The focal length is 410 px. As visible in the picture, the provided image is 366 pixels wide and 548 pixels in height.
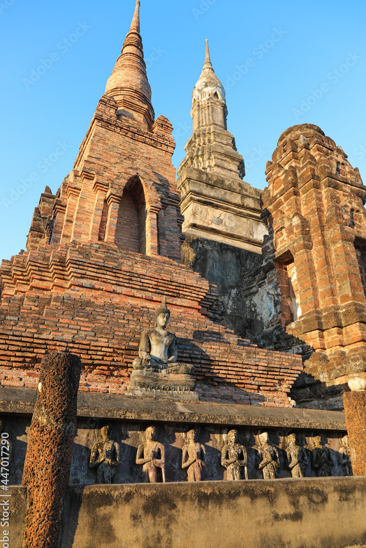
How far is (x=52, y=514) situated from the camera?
2.78 meters

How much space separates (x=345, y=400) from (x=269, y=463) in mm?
1177

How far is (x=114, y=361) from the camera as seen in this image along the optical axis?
282 inches

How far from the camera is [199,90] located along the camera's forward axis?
89.7ft

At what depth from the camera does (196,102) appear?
87.4ft

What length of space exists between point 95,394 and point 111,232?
6847 mm

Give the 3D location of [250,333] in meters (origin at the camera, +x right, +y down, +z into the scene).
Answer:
(2.12, 1.84, 12.64)

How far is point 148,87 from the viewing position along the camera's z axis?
15757 mm

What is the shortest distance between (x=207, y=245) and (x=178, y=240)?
280 centimetres

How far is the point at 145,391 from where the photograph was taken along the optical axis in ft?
20.6

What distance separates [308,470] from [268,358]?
3475 mm

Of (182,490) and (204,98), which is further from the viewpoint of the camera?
(204,98)

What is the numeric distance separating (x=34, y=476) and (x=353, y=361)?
7.93 metres

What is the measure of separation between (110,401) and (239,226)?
14.4 m

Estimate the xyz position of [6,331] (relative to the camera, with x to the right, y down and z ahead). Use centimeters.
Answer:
(-280, 91, 649)

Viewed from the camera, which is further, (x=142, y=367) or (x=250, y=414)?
(x=142, y=367)

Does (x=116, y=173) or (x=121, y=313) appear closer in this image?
(x=121, y=313)

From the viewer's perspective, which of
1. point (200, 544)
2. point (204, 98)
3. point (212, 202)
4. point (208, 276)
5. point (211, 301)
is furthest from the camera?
point (204, 98)

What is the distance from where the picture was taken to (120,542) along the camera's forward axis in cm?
298

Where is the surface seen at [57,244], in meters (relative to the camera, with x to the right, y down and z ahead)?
(-2.85, -0.66, 9.31)

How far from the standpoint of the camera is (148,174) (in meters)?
12.4

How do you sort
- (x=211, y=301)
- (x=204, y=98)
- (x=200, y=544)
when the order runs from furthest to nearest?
(x=204, y=98)
(x=211, y=301)
(x=200, y=544)

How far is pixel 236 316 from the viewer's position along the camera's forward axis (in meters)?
13.1
